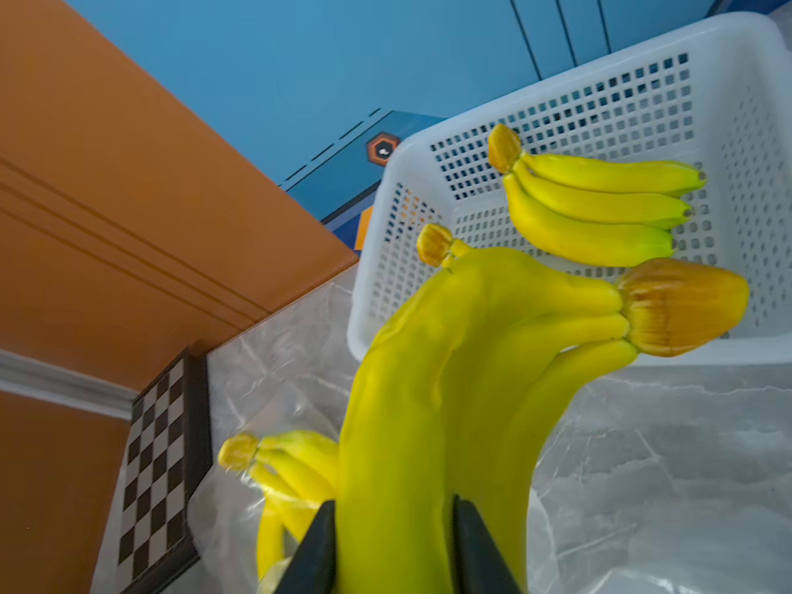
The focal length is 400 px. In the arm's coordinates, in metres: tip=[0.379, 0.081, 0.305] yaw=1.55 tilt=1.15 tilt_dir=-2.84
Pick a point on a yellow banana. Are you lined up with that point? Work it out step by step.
Yellow banana: at (316, 450)
Going straight down, the gripper lands at: (401, 523)
Offset right in the picture ≈ -0.259 m
Offset up in the picture ≈ 0.095 m
Picture right, in the arm's axes = (cos(yaw), sin(yaw)) = (cos(1.55), sin(1.55)) = (0.021, 1.000)
Picture up, in the arm's axes = (-sin(yaw), cos(yaw)) = (-1.000, 0.021)
Move = offset right × picture right + offset up × picture up = -0.259 × (0.021, 1.000) + 0.095 × (-1.000, 0.021) = (-0.100, -0.257) m
Target = tip + move = (0.379, 0.081) + (-0.100, -0.257) = (0.279, -0.176) m
Length of the move = √((-0.100)² + (-0.257)²) = 0.276 m
Lined up (within 0.02 m)? 0.276 ≥ 0.02, so no
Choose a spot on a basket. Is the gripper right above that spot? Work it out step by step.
Basket: at (701, 97)
Going straight down, the gripper lands at: (401, 523)
Offset right in the picture ≈ 0.159 m
Offset up in the picture ≈ 0.323 m
Picture right, in the arm's axes = (cos(yaw), sin(yaw)) = (cos(1.55), sin(1.55)) = (0.021, 1.000)
Picture up, in the arm's axes = (-sin(yaw), cos(yaw)) = (-1.000, 0.021)
Move = offset right × picture right + offset up × picture up = 0.159 × (0.021, 1.000) + 0.323 × (-1.000, 0.021) = (-0.320, 0.166) m
Target = tip + move = (0.379, 0.081) + (-0.320, 0.166) = (0.059, 0.247) m
Length of the move = √((-0.320)² + 0.166²) = 0.360 m
Lined up (within 0.02 m)? 0.360 ≥ 0.02, so no
